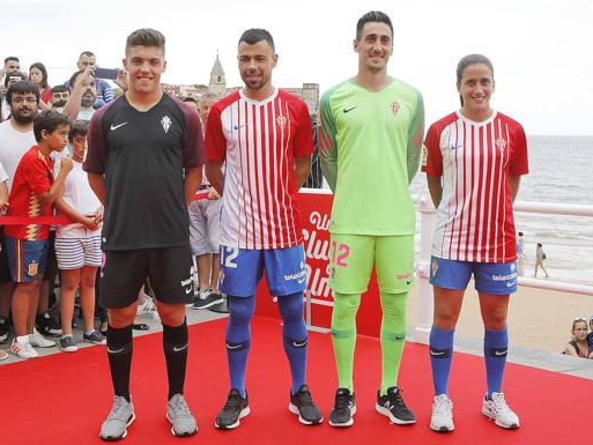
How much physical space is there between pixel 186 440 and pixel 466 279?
1.55 metres

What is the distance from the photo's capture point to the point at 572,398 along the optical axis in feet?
12.9

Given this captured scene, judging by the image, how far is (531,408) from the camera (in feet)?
12.3

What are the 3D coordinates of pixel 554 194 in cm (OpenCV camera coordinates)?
(1402, -151, 3877)

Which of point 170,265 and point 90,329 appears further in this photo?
point 90,329

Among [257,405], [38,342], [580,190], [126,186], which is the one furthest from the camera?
[580,190]

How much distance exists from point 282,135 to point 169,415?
1.46 m

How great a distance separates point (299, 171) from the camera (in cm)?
362

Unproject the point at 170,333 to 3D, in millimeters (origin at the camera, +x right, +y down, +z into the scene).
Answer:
(-610, 537, 3438)

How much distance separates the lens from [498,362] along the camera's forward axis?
3.60m

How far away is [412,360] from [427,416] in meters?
0.93

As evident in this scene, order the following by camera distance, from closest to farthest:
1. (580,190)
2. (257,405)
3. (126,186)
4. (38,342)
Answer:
(126,186) < (257,405) < (38,342) < (580,190)

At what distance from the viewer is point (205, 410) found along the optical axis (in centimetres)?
369

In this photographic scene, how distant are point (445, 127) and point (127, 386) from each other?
2.00 metres

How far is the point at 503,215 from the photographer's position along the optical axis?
3418 mm

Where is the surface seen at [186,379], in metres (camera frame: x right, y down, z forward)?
(-0.64, 0.92, 4.14)

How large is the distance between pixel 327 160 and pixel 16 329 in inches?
95.4

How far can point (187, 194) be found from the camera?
11.2 ft

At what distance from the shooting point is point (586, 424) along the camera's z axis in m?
3.55

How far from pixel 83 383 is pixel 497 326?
2.32 m

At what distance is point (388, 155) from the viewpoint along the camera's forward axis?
3419mm

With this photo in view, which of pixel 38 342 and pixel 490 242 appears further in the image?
pixel 38 342

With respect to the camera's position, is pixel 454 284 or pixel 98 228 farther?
pixel 98 228
